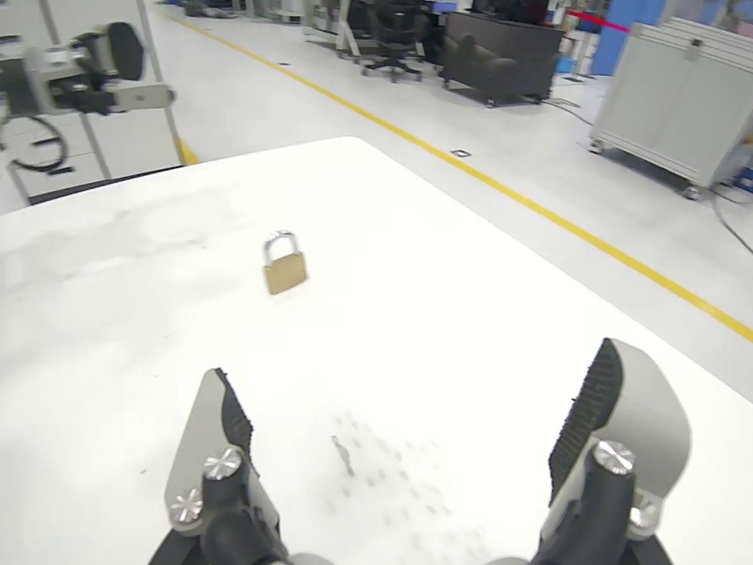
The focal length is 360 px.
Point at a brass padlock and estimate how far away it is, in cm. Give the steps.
Location: (287, 271)
Edges: (264, 265), (303, 257)
Span in pixels = sqrt((303 - 264)**2 + (265 - 257)**2) = 40 px
True span ~ 4.0 cm
Depth = focal length * true span / span in pixels = 360 * 4.0 / 40 = 36.0 cm
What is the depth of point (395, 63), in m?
3.747
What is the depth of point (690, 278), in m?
1.759
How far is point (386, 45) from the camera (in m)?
3.558
